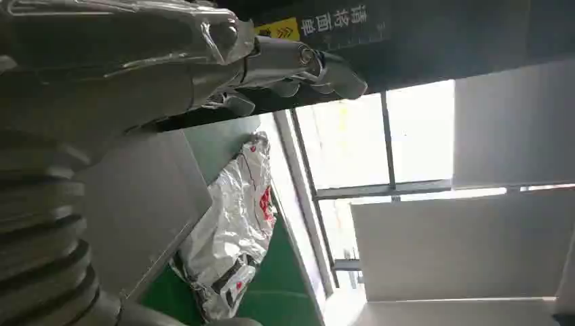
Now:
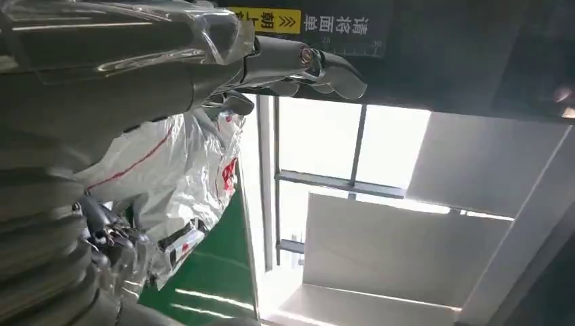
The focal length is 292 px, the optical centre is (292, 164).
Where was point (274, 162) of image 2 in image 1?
[308, 184]
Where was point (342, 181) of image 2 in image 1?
[382, 187]
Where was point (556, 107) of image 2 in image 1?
out of view
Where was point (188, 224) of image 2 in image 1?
[237, 261]
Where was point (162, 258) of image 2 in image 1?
[219, 300]
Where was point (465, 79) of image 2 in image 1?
[487, 34]
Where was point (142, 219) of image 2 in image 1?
[191, 264]
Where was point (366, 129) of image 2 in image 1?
[392, 129]
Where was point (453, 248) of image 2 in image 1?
[523, 231]
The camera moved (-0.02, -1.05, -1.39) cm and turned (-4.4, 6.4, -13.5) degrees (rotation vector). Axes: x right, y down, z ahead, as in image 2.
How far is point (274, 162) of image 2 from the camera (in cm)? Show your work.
In image 1: (308, 184)
Lens distortion: small
Without the rotation = (308, 184) rotated by (4.4, -6.4, 13.5) degrees = (273, 161)
Shift in x = 273 − 274 = -1 px, too small to triangulate
Estimated depth ≈ 314.8 cm
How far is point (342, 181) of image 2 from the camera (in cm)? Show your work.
In image 1: (382, 187)
Lens distortion: small
Without the rotation = (382, 187) rotated by (4.4, -6.4, 13.5) degrees = (342, 180)
Shift in y = 180 − 181 = -1 px, too small to triangulate
Estimated depth ≈ 307.8 cm
